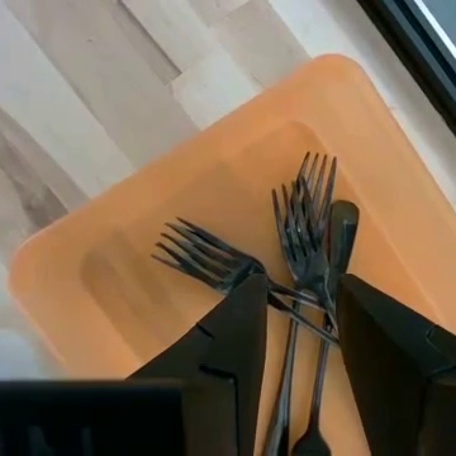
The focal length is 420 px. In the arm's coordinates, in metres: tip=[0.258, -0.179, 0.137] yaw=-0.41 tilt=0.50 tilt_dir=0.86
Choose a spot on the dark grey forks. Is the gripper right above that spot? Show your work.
Dark grey forks: pixel (307, 241)
Where the gripper would land: (251, 283)
Error right in the picture ≈ 0.032 m
Error up in the picture ≈ 0.026 m
Picture right, in the arm's axes = (cos(yaw), sin(yaw)) = (cos(-0.41), sin(-0.41)) = (0.917, -0.399)
Picture up, in the arm's axes = (-sin(yaw), cos(yaw)) = (0.399, 0.917)
Move = error right × picture right + error up × picture up = 0.032 × (0.917, -0.399) + 0.026 × (0.399, 0.917) = (0.040, 0.011) m
New position = tip + move = (0.258, -0.179) + (0.040, 0.011) = (0.298, -0.168) m
Length of the move = √(0.040² + 0.011²) = 0.041 m
Lined up (within 0.02 m)? 0.041 ≥ 0.02, so no
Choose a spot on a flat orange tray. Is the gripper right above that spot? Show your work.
Flat orange tray: pixel (120, 253)
Where the gripper would land: (251, 283)
Error right in the picture ≈ -0.075 m
Error up in the picture ≈ 0.017 m
Picture right, in the arm's axes = (cos(yaw), sin(yaw)) = (cos(-0.41), sin(-0.41)) = (0.917, -0.399)
Picture up, in the arm's axes = (-sin(yaw), cos(yaw)) = (0.399, 0.917)
Move = error right × picture right + error up × picture up = -0.075 × (0.917, -0.399) + 0.017 × (0.399, 0.917) = (-0.062, 0.046) m
New position = tip + move = (0.258, -0.179) + (-0.062, 0.046) = (0.196, -0.133) m
Length of the move = √((-0.062)² + 0.046²) = 0.077 m
Lined up (within 0.02 m)? 0.077 ≥ 0.02, so no
